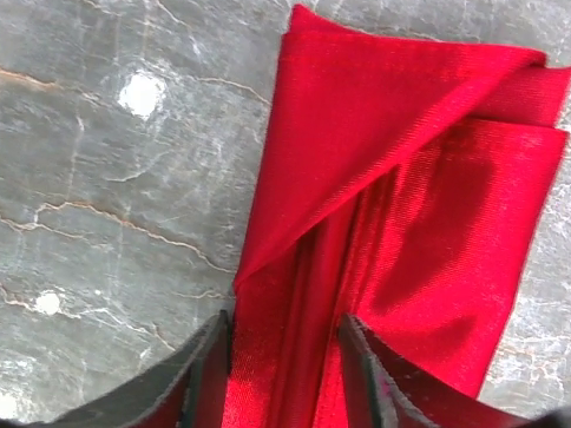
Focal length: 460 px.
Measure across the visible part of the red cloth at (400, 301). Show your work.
Actual size ≈ 9.1 cm
Edges: (239, 270), (503, 322)
Size in pixels = √((503 − 239)² + (322 − 270)²) = 269 px
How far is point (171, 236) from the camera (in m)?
0.144
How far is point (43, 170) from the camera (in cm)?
13.6
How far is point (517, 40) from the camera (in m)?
0.139
